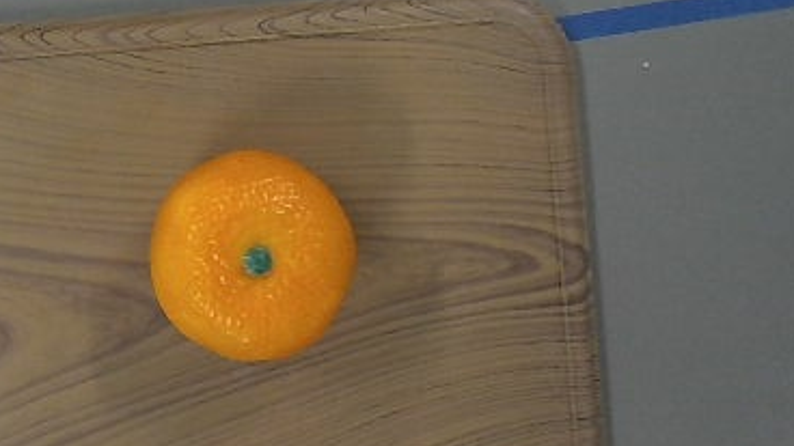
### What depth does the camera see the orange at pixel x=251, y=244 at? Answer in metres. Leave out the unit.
0.320

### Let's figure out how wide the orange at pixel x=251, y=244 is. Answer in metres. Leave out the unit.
0.066

